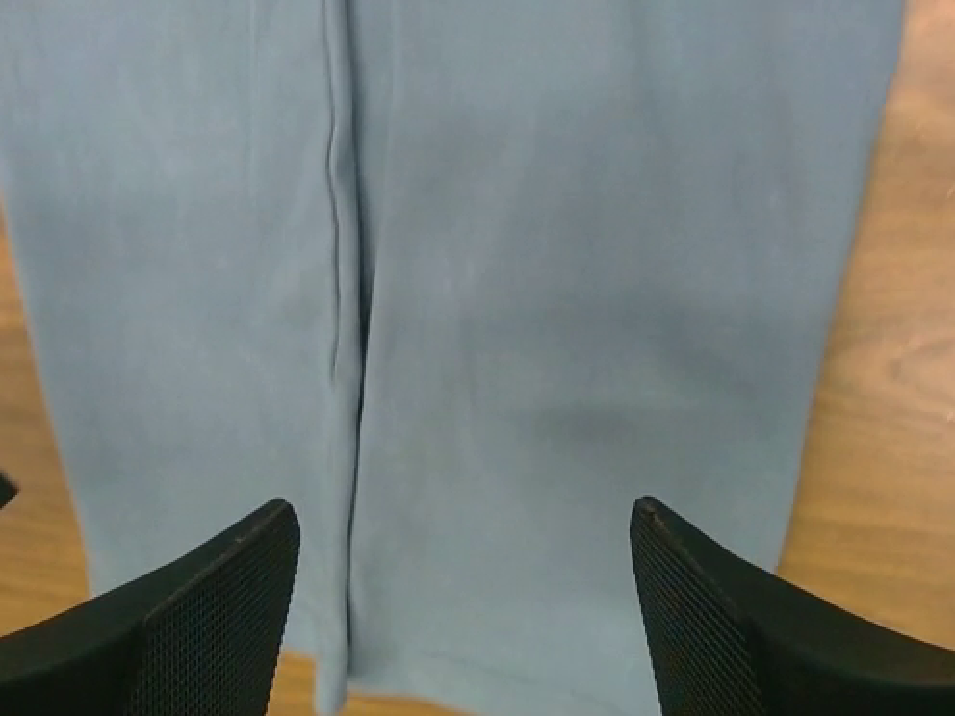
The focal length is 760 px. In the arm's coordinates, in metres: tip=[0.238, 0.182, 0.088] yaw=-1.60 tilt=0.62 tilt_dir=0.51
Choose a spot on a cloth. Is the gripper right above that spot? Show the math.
Cloth: pixel (597, 153)
Spot straight below the gripper: (559, 398)
Gap right in the picture ≈ 0.009 m
Gap up in the picture ≈ 0.066 m
Picture right, in the arm's axes = (cos(yaw), sin(yaw)) = (cos(-1.60), sin(-1.60)) = (-0.029, -1.000)
Picture up, in the arm's axes = (-sin(yaw), cos(yaw)) = (1.000, -0.029)
Move = gap right · picture right + gap up · picture up = 0.009 · (-0.029, -1.000) + 0.066 · (1.000, -0.029) = (0.066, -0.011) m
New position = tip + move = (0.238, 0.182) + (0.066, -0.011) = (0.304, 0.171) m
Length of the move = √(0.066² + (-0.011)²) = 0.067 m
Lined up (within 0.02 m)? 0.067 ≥ 0.02, so no
